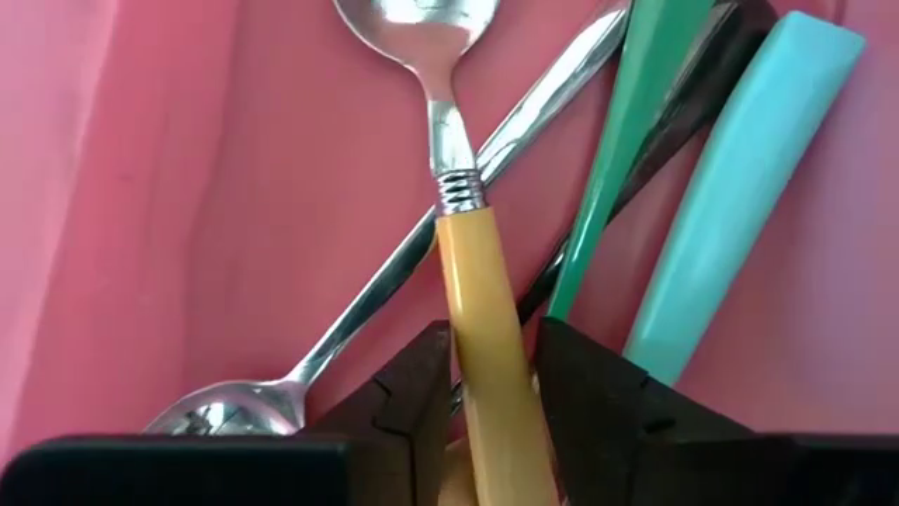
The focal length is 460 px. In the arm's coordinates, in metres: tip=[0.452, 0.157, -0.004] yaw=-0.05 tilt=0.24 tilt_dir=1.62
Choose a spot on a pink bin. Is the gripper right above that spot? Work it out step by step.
Pink bin: pixel (170, 211)
Spot straight below the gripper: (495, 336)
Gap right in the picture ≈ -0.081 m
Gap up in the picture ≈ 0.030 m
Picture right, in the arm's axes = (cos(yaw), sin(yaw)) = (cos(-0.05), sin(-0.05)) = (0.999, -0.050)
Picture up, in the arm's axes = (-sin(yaw), cos(yaw)) = (0.050, 0.999)
Move = gap right * picture right + gap up * picture up = -0.081 * (0.999, -0.050) + 0.030 * (0.050, 0.999) = (-0.079, 0.034) m
New position = tip + move = (0.452, 0.157) + (-0.079, 0.034) = (0.373, 0.191) m
Length of the move = sqrt((-0.079)^2 + 0.034^2) = 0.086 m
Lined up (within 0.02 m)? 0.086 >= 0.02, so no
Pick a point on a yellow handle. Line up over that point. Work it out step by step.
Yellow handle: pixel (471, 297)
Spot straight below the gripper: (495, 336)
Gap right in the picture ≈ -0.006 m
Gap up in the picture ≈ 0.012 m
Picture right, in the arm's axes = (cos(yaw), sin(yaw)) = (cos(-0.05), sin(-0.05)) = (0.999, -0.050)
Picture up, in the arm's axes = (-sin(yaw), cos(yaw)) = (0.050, 0.999)
Move = gap right * picture right + gap up * picture up = -0.006 * (0.999, -0.050) + 0.012 * (0.050, 0.999) = (-0.005, 0.012) m
New position = tip + move = (0.452, 0.157) + (-0.005, 0.012) = (0.447, 0.169) m
Length of the move = sqrt((-0.005)^2 + 0.012^2) = 0.013 m
Lined up before moving (within 0.02 m)? 0.013 < 0.02, so yes
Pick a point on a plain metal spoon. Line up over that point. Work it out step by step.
Plain metal spoon: pixel (423, 239)
Spot straight below the gripper: (495, 336)
Gap right in the picture ≈ -0.017 m
Gap up in the picture ≈ 0.023 m
Picture right, in the arm's axes = (cos(yaw), sin(yaw)) = (cos(-0.05), sin(-0.05)) = (0.999, -0.050)
Picture up, in the arm's axes = (-sin(yaw), cos(yaw)) = (0.050, 0.999)
Move = gap right * picture right + gap up * picture up = -0.017 * (0.999, -0.050) + 0.023 * (0.050, 0.999) = (-0.016, 0.024) m
New position = tip + move = (0.452, 0.157) + (-0.016, 0.024) = (0.436, 0.181) m
Length of the move = sqrt((-0.016)^2 + 0.024^2) = 0.029 m
Lined up before moving (within 0.02 m)? 0.029 >= 0.02, so no
